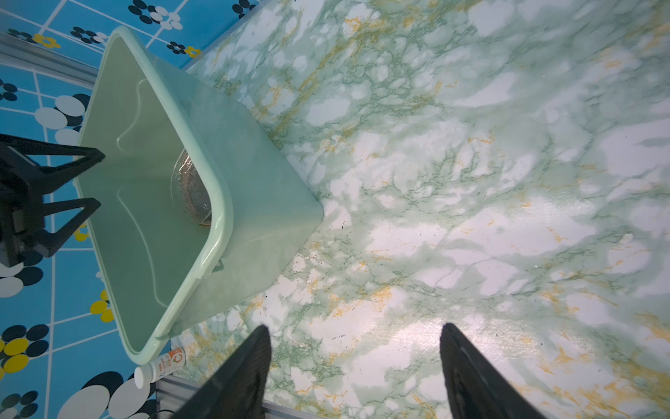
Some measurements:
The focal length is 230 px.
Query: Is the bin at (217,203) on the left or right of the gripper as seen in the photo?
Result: left
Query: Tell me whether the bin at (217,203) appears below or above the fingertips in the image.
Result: above
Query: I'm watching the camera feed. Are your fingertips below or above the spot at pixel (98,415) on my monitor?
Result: above
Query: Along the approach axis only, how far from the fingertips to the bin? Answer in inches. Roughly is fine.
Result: 5
